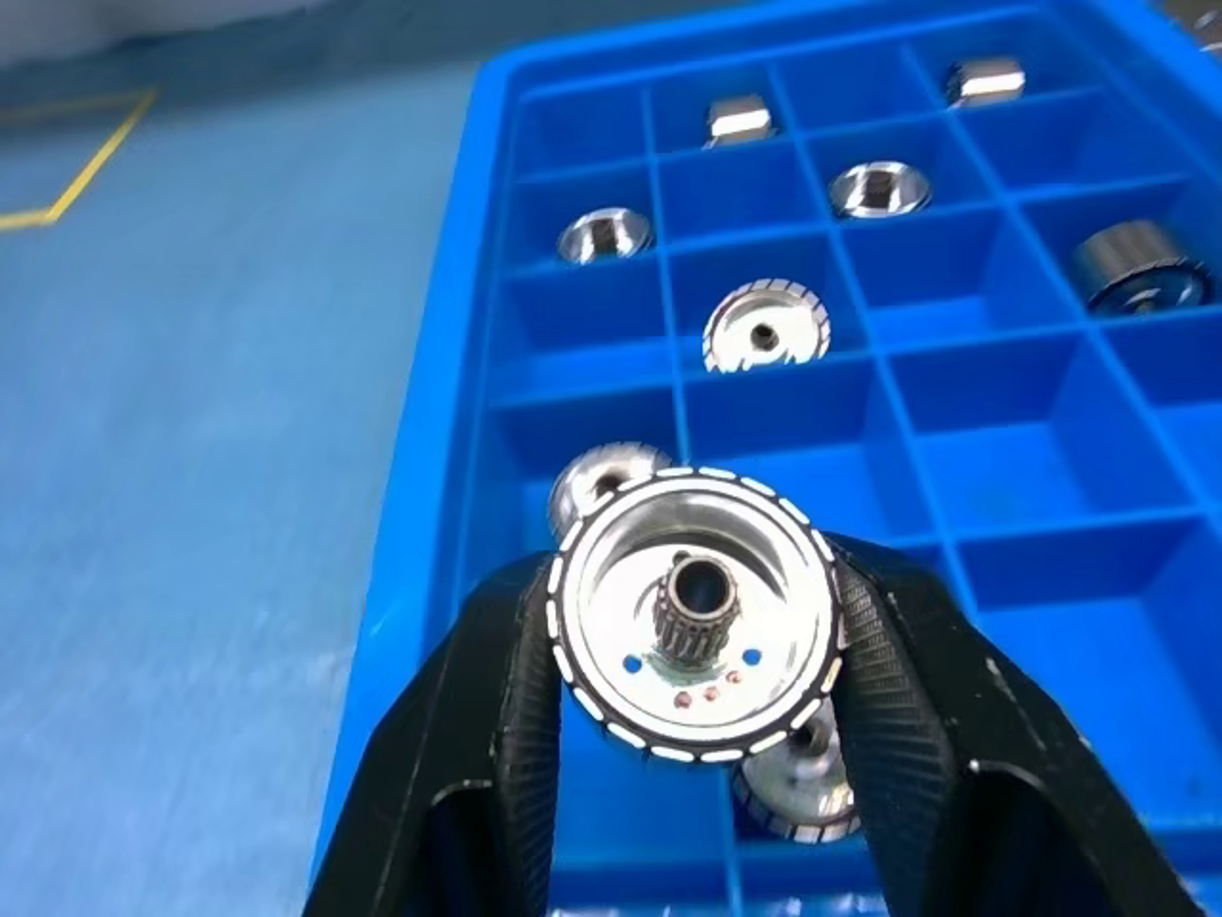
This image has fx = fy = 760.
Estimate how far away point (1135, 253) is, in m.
0.20
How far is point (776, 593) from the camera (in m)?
0.10
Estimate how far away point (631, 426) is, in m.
0.20
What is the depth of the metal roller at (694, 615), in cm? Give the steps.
Physical size ≈ 3.6 cm
Opposite edges: (694, 470), (694, 761)
Size in the image = 761 - 470 = 291 px
Depth = focal length × physical size / size in the image = 760 × 3.6 / 291 = 9.4 cm
